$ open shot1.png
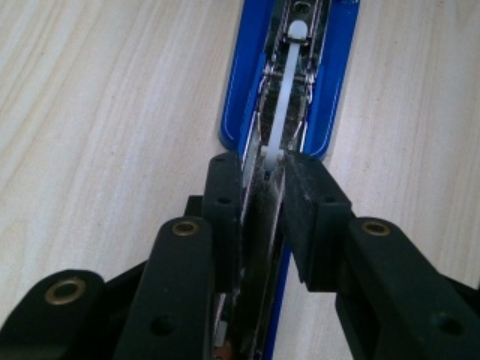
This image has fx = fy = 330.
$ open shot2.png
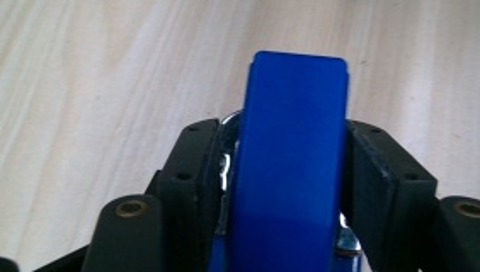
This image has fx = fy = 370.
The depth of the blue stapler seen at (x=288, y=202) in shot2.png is 3.2 in.
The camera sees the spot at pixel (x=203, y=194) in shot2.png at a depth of 3.1 in.
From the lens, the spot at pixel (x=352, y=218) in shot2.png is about 3.6 in away.
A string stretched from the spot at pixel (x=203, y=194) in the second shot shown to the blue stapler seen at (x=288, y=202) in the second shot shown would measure 0.8 in.
